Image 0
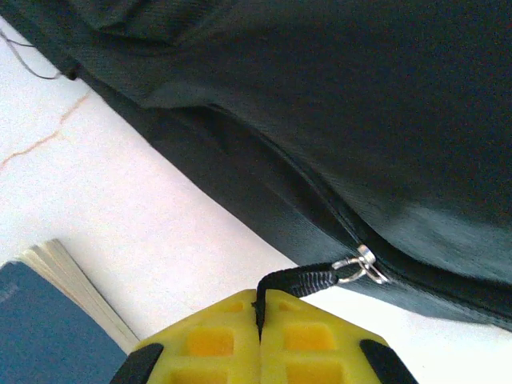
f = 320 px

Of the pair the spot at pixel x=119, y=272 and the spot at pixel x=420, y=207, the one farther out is the spot at pixel x=119, y=272.
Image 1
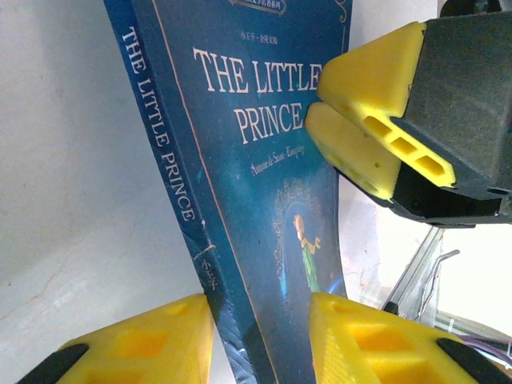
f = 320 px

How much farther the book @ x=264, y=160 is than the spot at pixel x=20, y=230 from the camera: 37 millimeters.
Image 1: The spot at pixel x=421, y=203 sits 165 millimeters from the camera.
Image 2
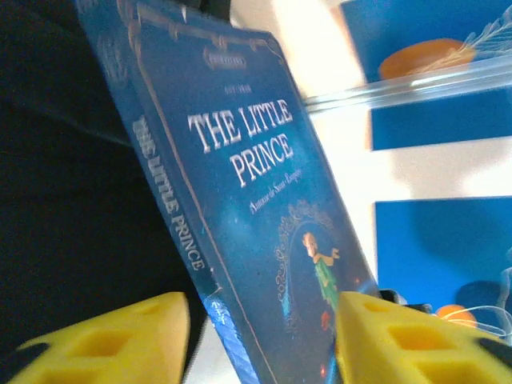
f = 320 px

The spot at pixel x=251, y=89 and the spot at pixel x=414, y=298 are 609 millimeters apart.
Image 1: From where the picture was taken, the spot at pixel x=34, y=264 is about 98 millimeters away.
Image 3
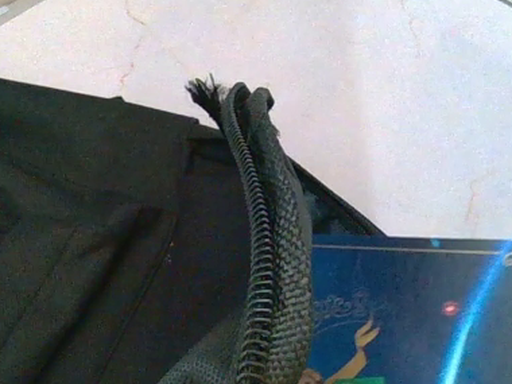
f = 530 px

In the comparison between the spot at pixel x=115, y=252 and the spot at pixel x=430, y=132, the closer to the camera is the spot at pixel x=115, y=252.
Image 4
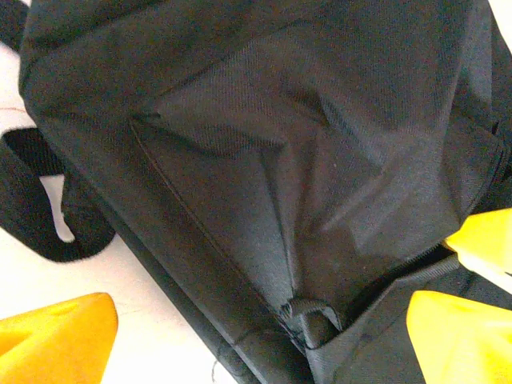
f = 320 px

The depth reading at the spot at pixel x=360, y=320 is 169 millimeters.
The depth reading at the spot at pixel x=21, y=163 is 141 millimeters.
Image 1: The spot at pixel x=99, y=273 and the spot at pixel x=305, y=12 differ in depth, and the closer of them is the spot at pixel x=99, y=273.
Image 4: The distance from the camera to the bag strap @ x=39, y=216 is 146 millimeters.
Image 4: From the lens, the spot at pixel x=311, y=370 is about 167 millimeters away.
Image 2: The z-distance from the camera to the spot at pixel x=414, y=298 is 611 millimeters.
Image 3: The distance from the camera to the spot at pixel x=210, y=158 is 327 millimeters.
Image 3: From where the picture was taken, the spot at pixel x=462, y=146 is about 399 millimeters away.
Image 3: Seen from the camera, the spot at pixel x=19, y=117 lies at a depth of 310 millimeters.
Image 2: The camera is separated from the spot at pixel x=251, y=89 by 158 millimeters.
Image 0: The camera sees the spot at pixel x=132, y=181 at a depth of 151 millimeters.
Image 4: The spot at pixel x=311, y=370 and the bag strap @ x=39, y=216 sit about 157 millimeters from each other.
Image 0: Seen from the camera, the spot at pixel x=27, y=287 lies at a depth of 137 millimeters.
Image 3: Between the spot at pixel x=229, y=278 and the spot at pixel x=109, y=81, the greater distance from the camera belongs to the spot at pixel x=109, y=81.
